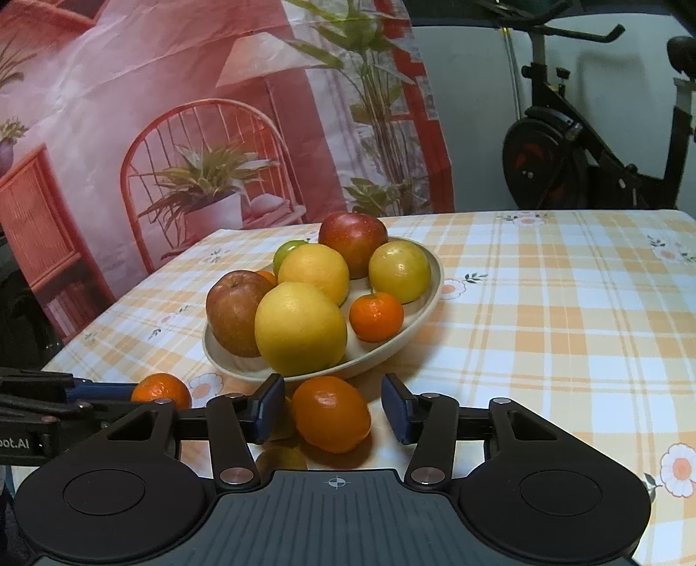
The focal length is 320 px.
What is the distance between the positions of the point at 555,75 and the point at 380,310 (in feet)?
3.950

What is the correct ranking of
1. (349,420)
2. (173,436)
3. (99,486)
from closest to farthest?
(99,486)
(173,436)
(349,420)

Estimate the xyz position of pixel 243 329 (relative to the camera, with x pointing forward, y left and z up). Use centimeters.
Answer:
(21.7, 6.1, -1.7)

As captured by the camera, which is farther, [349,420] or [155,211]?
[155,211]

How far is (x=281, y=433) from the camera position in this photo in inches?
6.18

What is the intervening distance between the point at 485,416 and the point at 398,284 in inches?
5.73

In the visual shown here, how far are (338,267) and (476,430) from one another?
6.70 inches

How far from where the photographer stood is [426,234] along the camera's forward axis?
357mm

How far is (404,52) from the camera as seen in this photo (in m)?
0.719

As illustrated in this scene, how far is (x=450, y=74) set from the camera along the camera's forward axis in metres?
1.092

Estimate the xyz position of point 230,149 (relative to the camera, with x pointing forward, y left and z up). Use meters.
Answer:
(0.666, 0.236, 0.358)

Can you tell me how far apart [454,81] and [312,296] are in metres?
1.446

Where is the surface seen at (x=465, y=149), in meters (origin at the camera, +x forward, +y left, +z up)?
(1.259, -0.596, 0.698)

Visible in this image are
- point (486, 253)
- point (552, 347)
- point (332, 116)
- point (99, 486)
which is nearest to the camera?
point (99, 486)

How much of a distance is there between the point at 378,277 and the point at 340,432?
0.123 metres

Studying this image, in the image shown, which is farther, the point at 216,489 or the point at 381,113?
the point at 381,113

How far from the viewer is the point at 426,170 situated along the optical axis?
0.894m

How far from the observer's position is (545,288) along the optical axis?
21.1cm

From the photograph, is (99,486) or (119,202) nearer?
(99,486)

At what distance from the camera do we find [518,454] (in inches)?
2.23

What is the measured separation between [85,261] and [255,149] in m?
0.488

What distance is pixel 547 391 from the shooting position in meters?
0.142

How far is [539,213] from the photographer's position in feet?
1.069
